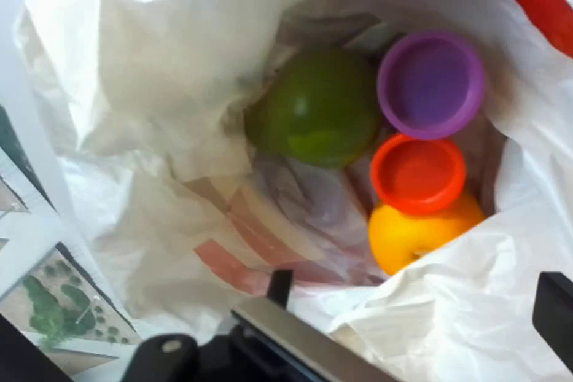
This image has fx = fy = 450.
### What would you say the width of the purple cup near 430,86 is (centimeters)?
I'd say 5.0 centimeters.

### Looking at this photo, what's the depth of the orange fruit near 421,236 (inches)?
The camera is 10.5 inches from the orange fruit near 421,236.

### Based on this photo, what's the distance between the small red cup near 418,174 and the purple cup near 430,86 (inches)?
The distance is about 2.0 inches.

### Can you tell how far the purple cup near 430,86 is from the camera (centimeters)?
I'd estimate 21.7 centimeters.

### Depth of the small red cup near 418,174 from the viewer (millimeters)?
I'd estimate 252 millimeters.

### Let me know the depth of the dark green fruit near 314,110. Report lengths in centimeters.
Close to 22.6 centimeters.

